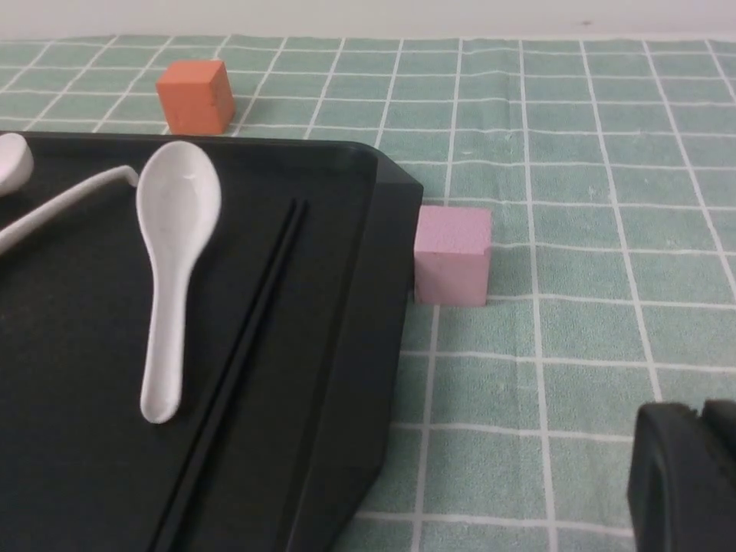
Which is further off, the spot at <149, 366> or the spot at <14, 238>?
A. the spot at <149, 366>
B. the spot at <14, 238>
B.
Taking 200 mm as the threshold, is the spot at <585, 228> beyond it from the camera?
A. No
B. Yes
B.
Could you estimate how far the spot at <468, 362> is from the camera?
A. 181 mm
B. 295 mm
B.
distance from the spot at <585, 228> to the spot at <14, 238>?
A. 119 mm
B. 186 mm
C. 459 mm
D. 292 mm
D.
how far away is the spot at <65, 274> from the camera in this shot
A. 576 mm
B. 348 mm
B.
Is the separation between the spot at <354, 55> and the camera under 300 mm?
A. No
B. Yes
A.
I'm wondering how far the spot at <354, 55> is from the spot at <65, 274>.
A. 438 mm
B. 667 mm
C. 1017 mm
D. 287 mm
D.
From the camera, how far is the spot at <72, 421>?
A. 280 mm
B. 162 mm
A.
